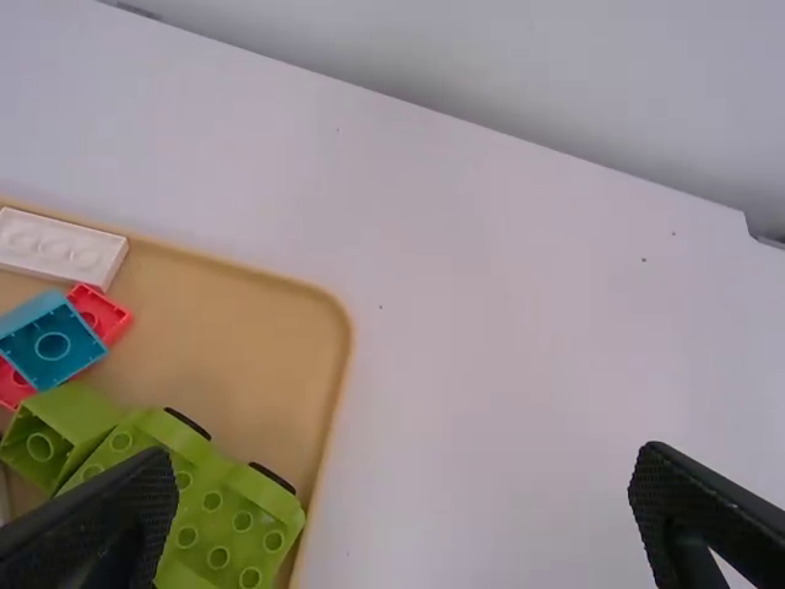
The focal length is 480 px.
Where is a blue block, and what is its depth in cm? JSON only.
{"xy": [47, 340], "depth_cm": 21.2}
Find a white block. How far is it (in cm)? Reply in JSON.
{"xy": [39, 246], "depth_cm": 25.1}
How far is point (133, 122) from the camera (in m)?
0.322
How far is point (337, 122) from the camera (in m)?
0.365
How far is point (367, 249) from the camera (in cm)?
31.8
